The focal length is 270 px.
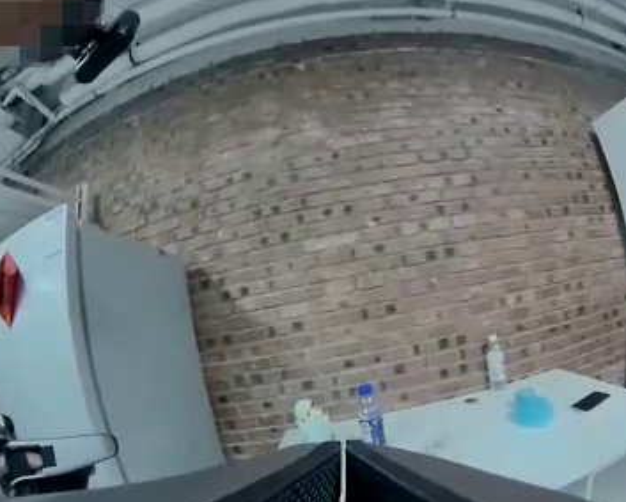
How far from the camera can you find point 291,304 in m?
1.002

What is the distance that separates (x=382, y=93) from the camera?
1153mm

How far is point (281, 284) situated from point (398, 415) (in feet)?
2.187

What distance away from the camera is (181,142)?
1.218 meters

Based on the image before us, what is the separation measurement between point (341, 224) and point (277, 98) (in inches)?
26.58

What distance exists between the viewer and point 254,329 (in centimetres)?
99.9

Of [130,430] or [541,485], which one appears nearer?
[541,485]

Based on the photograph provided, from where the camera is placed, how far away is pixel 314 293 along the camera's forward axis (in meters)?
1.000

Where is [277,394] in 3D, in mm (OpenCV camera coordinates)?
(-148, 546, 935)

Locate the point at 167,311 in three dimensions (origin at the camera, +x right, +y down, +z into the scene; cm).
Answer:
(-48.9, 18.3, 83.6)

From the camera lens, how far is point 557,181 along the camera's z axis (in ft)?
3.221

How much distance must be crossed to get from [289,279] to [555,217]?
1.201 meters

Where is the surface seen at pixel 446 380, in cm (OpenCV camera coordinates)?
(51.2, 48.3, 86.8)

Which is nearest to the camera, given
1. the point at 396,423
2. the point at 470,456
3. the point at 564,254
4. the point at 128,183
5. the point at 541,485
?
the point at 541,485

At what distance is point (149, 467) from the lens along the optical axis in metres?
0.495

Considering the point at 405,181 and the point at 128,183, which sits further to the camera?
the point at 128,183

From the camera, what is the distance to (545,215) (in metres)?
0.957

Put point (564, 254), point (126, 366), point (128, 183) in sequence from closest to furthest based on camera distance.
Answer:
point (126, 366) → point (564, 254) → point (128, 183)

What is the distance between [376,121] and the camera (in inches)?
44.21

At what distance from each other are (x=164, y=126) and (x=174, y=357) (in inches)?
43.38

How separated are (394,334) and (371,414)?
0.367 m

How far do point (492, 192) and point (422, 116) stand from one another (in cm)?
44.5

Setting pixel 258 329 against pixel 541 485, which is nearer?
pixel 541 485
